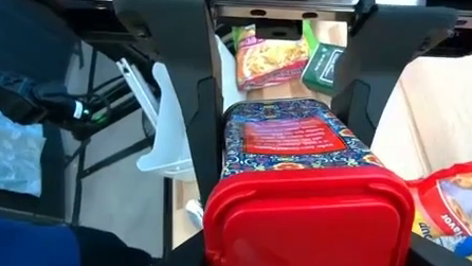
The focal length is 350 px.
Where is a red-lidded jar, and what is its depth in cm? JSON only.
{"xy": [308, 218], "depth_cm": 7.1}
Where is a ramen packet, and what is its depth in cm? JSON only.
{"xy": [272, 59], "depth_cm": 46.5}
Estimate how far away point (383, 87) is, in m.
0.122
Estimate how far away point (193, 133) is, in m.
0.121
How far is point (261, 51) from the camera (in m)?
0.471
